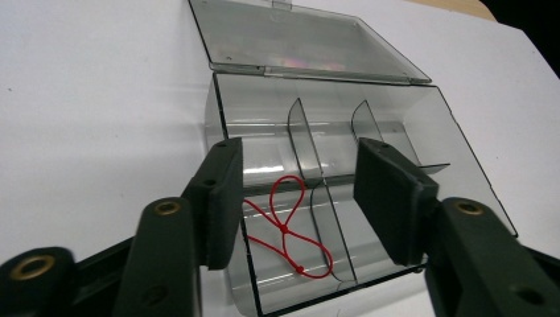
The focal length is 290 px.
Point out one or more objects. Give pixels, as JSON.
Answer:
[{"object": "clear plastic box", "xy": [436, 132]}, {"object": "red string", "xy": [291, 231]}]

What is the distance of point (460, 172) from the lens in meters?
0.214

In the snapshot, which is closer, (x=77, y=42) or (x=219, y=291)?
(x=219, y=291)

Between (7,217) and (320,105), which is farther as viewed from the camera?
(320,105)

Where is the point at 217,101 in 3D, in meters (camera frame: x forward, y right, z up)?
(0.149, -0.033, 0.030)

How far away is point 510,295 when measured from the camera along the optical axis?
1.89 inches

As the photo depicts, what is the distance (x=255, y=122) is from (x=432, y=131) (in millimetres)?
144

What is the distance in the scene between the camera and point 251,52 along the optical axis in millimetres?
194

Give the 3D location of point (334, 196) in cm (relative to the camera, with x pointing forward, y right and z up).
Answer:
(20.0, 3.8, -2.6)

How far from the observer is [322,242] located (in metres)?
0.179

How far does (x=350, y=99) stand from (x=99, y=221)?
17.9 centimetres

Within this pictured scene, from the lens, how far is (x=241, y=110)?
200 mm

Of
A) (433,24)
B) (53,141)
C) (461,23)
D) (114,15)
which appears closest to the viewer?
(53,141)

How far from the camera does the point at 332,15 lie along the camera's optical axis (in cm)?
29.1

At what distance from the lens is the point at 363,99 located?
22.0 cm

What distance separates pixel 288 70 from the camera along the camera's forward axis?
17.4 centimetres

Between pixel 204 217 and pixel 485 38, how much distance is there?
1.633ft

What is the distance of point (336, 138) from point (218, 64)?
4.24 inches
